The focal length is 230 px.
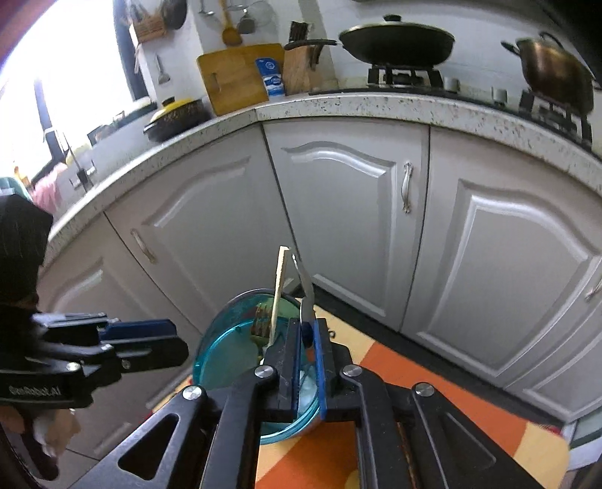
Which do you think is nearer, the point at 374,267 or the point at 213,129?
the point at 213,129

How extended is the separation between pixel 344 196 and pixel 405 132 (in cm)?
23.5

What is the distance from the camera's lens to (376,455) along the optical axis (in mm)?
41

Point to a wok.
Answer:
(397,39)

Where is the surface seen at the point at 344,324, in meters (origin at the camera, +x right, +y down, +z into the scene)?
(0.058, 0.080, 0.314)

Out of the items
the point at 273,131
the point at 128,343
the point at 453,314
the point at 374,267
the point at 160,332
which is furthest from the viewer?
the point at 374,267

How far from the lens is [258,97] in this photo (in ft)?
2.363

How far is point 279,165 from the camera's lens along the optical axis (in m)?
0.623

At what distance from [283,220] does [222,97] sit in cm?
53.7

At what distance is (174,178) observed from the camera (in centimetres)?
45.6

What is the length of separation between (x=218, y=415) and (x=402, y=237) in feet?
1.650

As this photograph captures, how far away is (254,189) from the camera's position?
0.643 m

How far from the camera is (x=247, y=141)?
55.0 cm

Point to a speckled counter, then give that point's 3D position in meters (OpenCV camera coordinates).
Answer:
(377, 102), at (0.121, -0.268, 0.296)

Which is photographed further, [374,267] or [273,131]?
[374,267]

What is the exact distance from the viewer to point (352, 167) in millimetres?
456

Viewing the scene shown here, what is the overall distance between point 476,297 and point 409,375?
0.316 metres

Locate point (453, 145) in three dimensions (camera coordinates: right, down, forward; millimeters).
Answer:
(237, -192, 272)

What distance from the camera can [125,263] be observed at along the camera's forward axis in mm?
444
